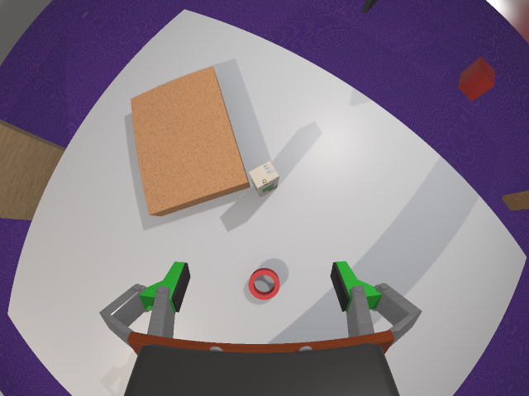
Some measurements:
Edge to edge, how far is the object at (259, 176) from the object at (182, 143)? 0.5cm
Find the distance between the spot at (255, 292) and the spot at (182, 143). 25.2cm
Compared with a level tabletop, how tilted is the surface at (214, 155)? 0°
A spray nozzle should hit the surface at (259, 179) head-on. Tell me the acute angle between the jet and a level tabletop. 89°
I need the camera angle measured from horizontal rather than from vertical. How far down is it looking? 83°
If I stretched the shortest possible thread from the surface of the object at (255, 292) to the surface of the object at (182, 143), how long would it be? 12.7cm
